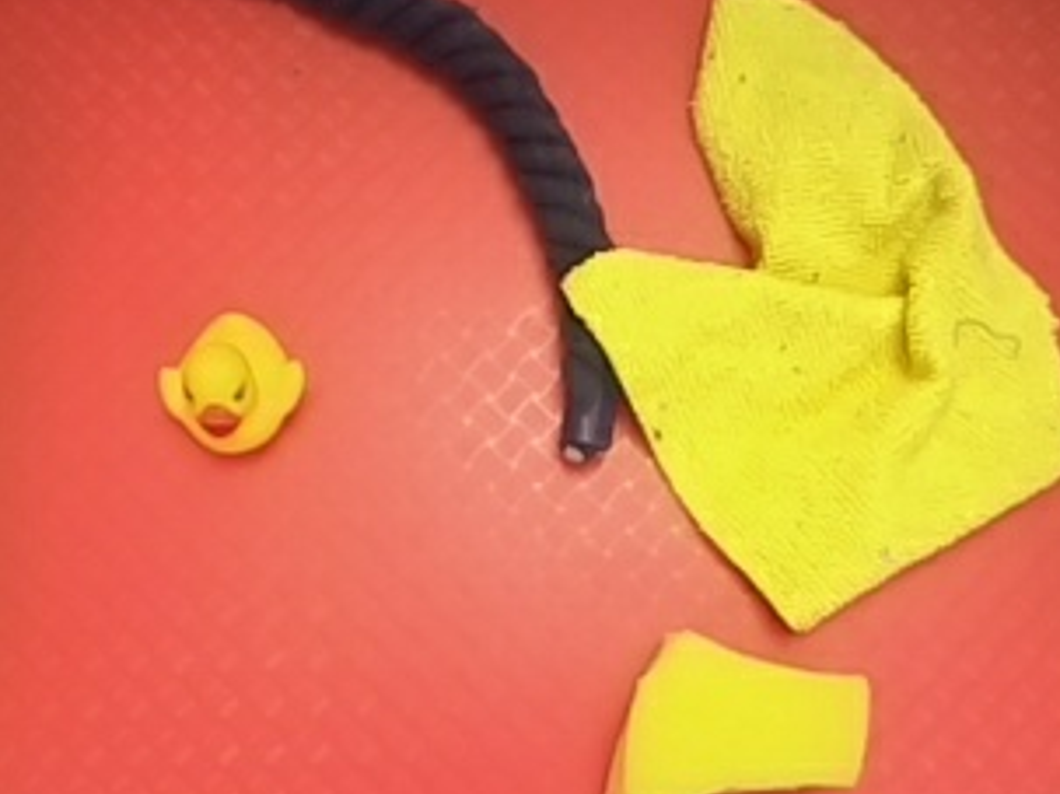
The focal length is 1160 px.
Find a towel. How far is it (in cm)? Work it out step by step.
Location: (865, 313)
Opposite edges: (696, 125), (951, 543)
Size in the image = √((951 - 696)² + (543 - 125)²) = 490 px
Actual size ≈ 13.0 cm
Distance = focal length · actual size / size in the image = 1160 · 13.0 / 490 = 30.8 cm
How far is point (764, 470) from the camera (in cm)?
29.3
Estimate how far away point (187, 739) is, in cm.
29.3
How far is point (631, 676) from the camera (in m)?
0.296
